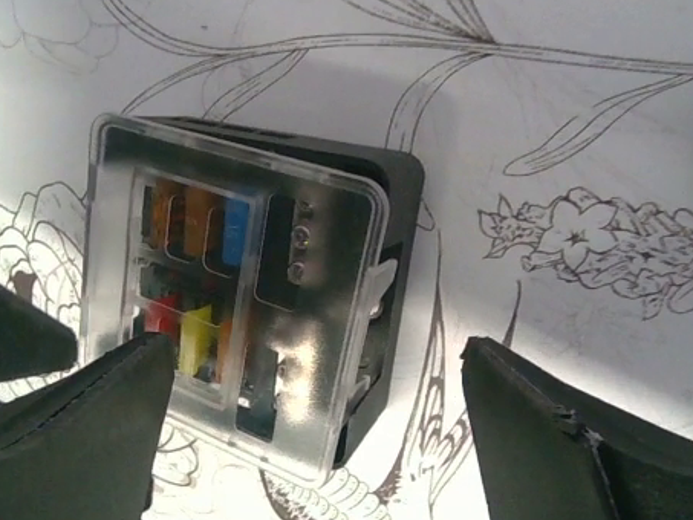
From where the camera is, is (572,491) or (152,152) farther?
(152,152)

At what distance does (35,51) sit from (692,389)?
0.236 m

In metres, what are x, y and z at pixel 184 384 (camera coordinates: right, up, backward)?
(-0.046, -0.036, -0.169)

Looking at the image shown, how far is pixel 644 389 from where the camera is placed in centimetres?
16.0

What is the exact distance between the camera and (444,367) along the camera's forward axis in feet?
0.591

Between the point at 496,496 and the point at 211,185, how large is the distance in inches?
3.88

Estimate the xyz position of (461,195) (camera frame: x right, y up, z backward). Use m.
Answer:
(0.031, 0.018, -0.167)

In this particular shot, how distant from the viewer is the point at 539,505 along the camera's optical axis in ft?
0.328

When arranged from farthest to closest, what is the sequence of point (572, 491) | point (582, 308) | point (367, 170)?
1. point (582, 308)
2. point (367, 170)
3. point (572, 491)

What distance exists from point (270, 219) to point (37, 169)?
12.9cm

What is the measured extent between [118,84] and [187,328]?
3.69 inches

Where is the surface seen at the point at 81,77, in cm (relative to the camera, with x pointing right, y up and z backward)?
(-9.3, 6.4, -20.9)

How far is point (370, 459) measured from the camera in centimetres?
19.8

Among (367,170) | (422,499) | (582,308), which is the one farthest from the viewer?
(422,499)

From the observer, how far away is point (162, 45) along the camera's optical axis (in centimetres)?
19.3

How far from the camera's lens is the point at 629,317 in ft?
0.516

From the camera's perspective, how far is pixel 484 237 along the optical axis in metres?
0.167

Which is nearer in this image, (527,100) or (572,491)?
(572,491)

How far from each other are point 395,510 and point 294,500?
39 mm

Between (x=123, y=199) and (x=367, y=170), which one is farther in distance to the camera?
(x=123, y=199)

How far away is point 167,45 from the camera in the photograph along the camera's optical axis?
19.3 cm

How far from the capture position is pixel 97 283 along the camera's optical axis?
17.4 cm

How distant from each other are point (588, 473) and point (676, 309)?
0.088 m
